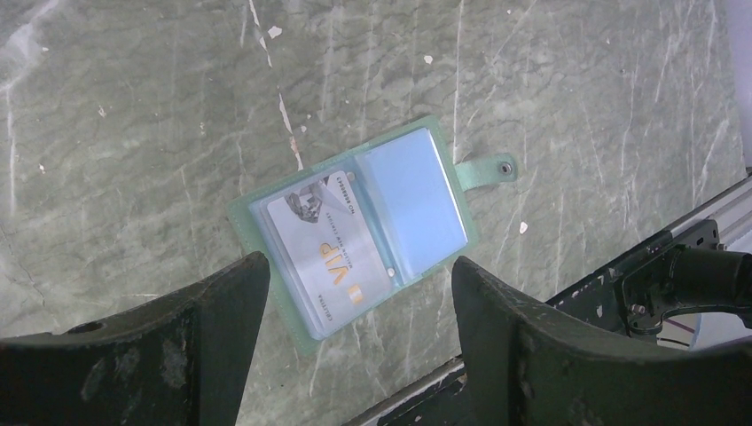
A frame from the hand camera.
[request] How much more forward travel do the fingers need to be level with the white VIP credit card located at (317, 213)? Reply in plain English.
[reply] Around 6.6 cm to go.
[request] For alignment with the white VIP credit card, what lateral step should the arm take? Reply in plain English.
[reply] 3.0 cm to the left to line up with the white VIP credit card.
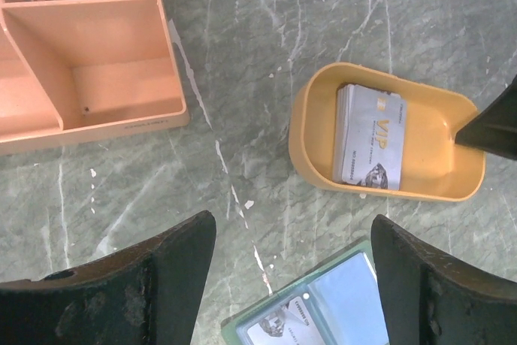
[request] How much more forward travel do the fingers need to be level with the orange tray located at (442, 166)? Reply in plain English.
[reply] Around 14.5 cm to go.
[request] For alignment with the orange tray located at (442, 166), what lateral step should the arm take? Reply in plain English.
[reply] 14.8 cm to the right to line up with the orange tray located at (442, 166).
